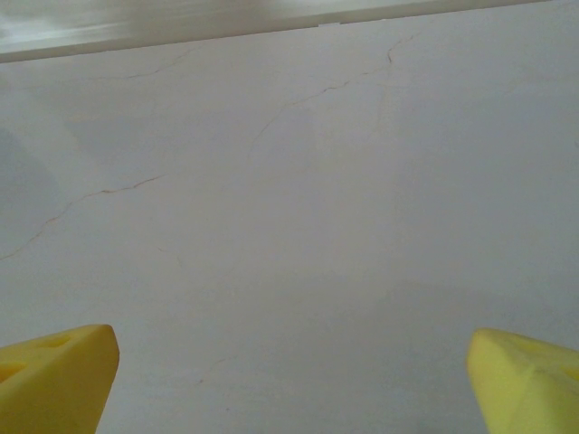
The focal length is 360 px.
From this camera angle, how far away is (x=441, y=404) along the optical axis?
140mm

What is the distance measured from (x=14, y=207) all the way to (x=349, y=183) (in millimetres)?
251

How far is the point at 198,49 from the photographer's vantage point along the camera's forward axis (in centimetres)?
38.8

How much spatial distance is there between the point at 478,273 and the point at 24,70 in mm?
540

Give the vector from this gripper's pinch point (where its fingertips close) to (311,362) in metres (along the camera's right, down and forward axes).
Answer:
(0.009, 0.032, 0.065)

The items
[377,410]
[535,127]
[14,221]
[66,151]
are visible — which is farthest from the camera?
[66,151]

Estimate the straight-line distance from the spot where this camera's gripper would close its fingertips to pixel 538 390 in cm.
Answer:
5.4

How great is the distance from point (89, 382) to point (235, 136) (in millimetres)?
217

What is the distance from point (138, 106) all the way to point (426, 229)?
27.8 centimetres

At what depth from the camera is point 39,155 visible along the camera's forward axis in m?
0.307

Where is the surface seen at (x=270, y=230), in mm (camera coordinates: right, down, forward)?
(-10, 8, 210)

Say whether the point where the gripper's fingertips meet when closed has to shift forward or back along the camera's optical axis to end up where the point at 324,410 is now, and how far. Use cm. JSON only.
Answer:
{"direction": "forward", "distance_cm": 5.2}

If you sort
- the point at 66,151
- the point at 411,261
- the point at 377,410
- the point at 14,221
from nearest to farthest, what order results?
the point at 377,410, the point at 411,261, the point at 14,221, the point at 66,151

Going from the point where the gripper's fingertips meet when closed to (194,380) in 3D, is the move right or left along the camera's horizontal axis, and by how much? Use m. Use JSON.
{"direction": "left", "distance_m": 0.044}

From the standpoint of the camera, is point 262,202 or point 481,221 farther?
point 262,202

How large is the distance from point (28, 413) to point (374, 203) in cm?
18.1

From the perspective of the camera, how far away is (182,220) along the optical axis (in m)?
0.228

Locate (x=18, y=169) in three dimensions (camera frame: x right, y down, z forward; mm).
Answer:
(-228, -40, 298)

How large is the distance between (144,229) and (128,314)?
0.194 feet

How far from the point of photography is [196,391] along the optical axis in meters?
0.159

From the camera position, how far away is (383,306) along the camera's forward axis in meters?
0.169

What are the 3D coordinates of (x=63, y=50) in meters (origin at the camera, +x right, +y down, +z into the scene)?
(-0.297, -0.222, 0.467)

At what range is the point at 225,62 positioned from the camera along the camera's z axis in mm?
355

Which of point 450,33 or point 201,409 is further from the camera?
point 450,33

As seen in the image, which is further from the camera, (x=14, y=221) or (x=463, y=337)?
(x=14, y=221)

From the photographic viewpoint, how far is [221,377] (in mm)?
162

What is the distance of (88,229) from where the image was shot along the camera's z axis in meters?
0.238
